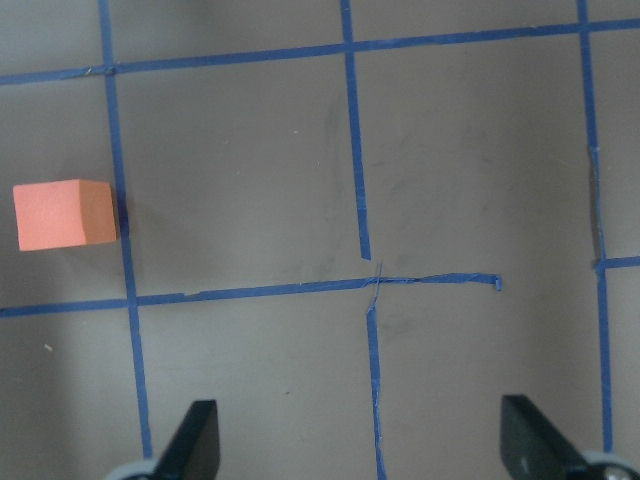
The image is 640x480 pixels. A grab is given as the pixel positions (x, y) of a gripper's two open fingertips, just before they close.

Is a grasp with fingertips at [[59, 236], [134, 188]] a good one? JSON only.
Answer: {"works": false, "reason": "finger_hits_object"}

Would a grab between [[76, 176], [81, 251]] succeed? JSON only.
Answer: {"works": true}

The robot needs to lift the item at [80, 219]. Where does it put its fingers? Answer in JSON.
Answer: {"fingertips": [[66, 173], [75, 256]]}

